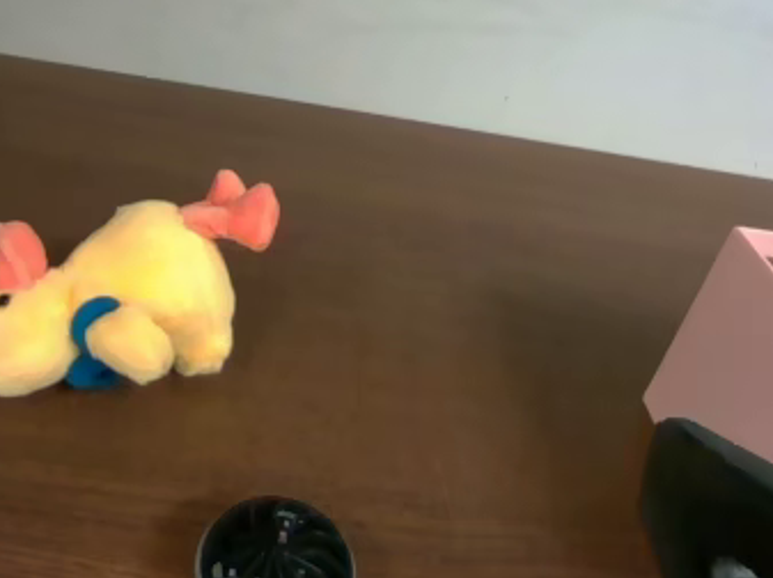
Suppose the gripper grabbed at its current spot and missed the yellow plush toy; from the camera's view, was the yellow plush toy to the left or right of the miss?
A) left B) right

A) left

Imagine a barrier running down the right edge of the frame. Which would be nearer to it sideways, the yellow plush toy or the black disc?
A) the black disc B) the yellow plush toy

A) the black disc

